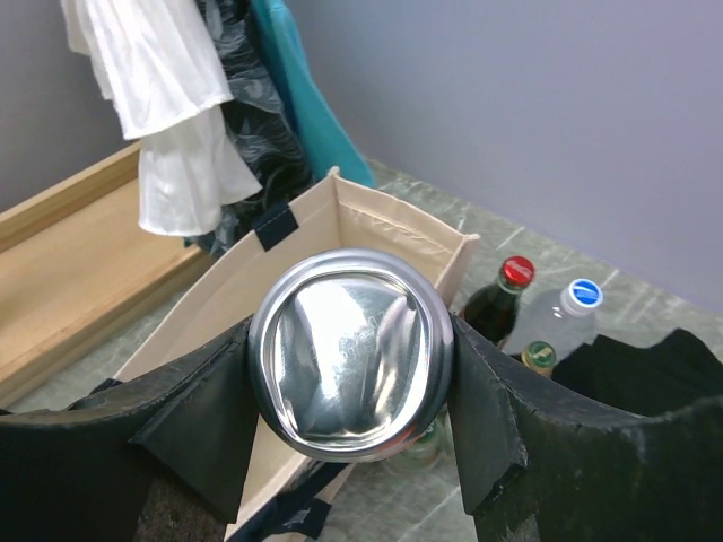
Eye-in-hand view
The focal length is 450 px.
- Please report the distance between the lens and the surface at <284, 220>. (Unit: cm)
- 38.7 cm or so.
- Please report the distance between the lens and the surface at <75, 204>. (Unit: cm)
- 66.9 cm or so.
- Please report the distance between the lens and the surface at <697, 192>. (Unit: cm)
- 51.0 cm or so.
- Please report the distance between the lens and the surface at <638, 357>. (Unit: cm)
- 55.6 cm or so.
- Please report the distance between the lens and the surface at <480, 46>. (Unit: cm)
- 51.5 cm or so.
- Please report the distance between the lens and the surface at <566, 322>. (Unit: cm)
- 42.9 cm or so.
